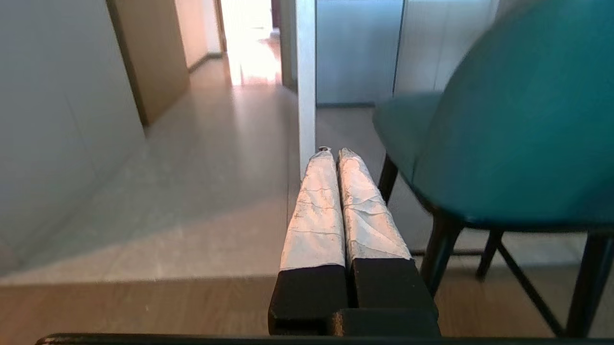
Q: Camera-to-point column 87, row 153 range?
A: 146cm.
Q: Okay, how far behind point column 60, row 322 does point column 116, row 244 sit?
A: 28cm.
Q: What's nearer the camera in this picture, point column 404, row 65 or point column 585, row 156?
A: Point column 585, row 156.
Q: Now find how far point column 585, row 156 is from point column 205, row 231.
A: 118cm.
